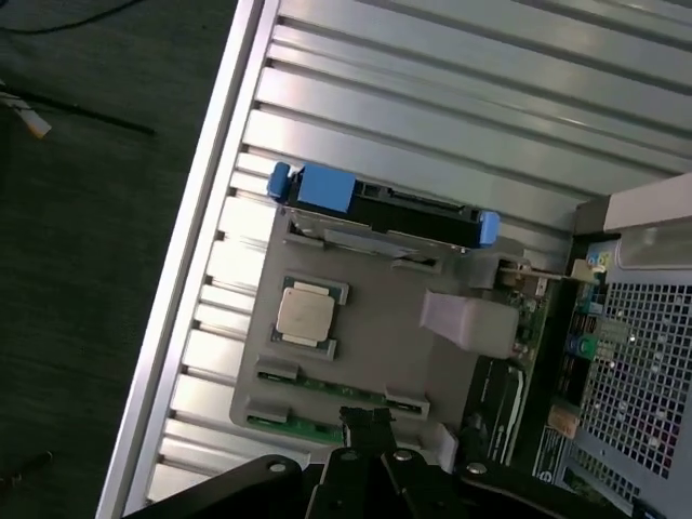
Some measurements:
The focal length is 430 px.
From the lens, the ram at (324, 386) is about 0.346 m away.
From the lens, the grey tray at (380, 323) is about 0.364 m away.
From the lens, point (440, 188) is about 0.377 m away.
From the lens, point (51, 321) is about 1.185 m away.
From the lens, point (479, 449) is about 0.304 m away.
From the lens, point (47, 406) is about 1.175 m away.
